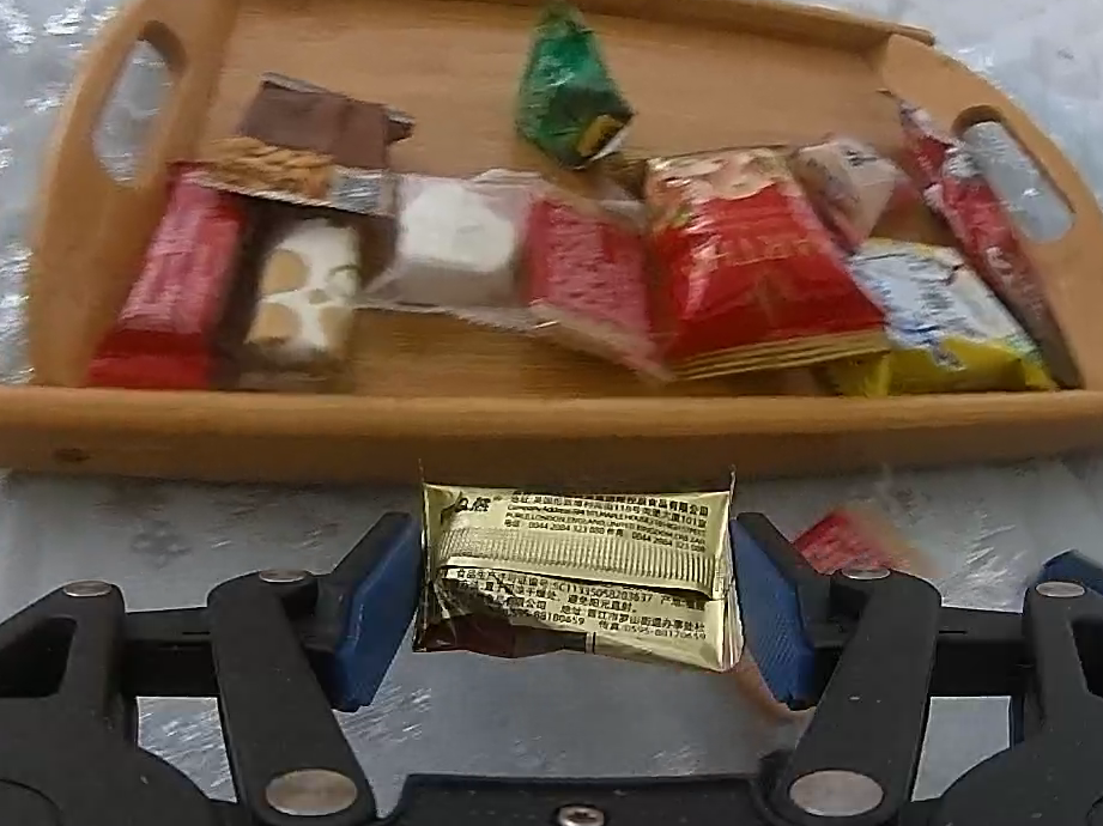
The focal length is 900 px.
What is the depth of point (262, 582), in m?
0.10
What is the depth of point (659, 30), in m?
0.38
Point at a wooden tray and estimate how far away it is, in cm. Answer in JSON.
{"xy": [571, 420], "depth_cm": 19.8}
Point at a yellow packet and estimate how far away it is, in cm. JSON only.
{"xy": [938, 323], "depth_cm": 24.9}
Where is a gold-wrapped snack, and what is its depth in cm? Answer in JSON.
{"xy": [577, 566], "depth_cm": 14.6}
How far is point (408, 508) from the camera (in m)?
0.20
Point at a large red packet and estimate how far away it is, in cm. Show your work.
Location: (746, 265)
Edge pixels: (648, 273), (840, 248)
Span in pixels = sqrt((840 - 648)^2 + (273 - 248)^2) = 194 px
Physical span ≈ 5.3 cm
Distance from the camera = focal length * physical span / span in pixels = 900 * 5.3 / 194 = 24.6 cm
